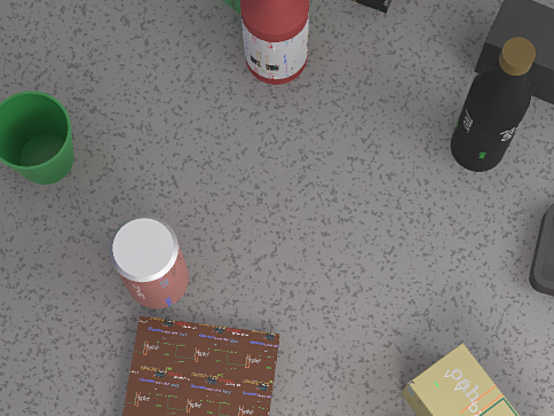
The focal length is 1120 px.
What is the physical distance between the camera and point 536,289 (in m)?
1.169

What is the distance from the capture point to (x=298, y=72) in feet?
4.079

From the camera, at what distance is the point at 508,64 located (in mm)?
1002

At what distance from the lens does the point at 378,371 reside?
114.9cm

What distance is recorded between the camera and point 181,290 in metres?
1.153

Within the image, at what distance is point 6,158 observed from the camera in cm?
116.7

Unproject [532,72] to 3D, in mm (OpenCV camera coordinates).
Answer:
(273, -144, 1194)

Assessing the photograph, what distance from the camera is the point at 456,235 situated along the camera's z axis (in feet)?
3.915

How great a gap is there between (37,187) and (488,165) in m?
0.486

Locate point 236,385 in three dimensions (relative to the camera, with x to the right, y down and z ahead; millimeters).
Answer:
(-41, 180, 1131)

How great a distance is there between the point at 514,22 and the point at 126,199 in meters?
0.454

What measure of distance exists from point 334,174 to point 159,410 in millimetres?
315

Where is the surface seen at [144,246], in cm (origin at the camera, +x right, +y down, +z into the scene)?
(-12.6, 3.7, 106.7)

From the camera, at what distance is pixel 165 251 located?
106.5 centimetres

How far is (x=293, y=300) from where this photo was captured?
46.20 inches
